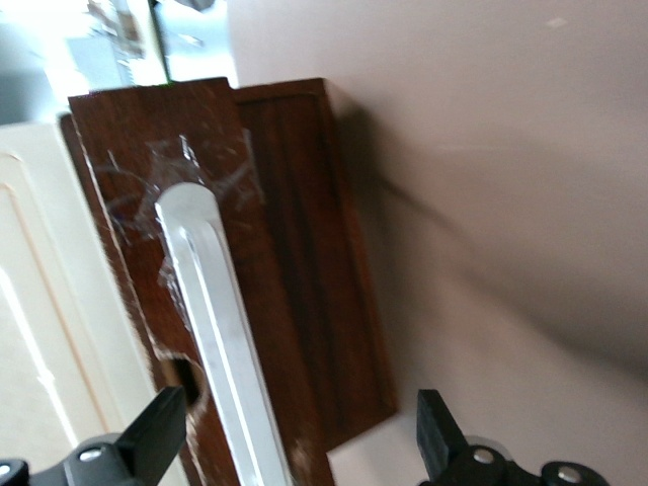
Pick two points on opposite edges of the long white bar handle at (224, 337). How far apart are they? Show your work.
Physical size ≈ 3.1 cm
Endpoints: (197, 345), (250, 330)
Size in pixels = √((250 − 197)² + (345 − 330)²) = 55 px
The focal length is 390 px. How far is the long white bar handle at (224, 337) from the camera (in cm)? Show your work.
Distance from the camera = focal length × physical size ÷ size in pixels = 390 × 3.1 ÷ 55 = 22.0 cm
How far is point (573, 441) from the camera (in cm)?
22.5
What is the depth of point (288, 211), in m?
0.350
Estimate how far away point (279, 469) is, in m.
0.229
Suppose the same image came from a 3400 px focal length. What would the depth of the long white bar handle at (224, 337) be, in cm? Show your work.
Distance from the camera = focal length × physical size ÷ size in pixels = 3400 × 3.1 ÷ 55 = 191.6 cm
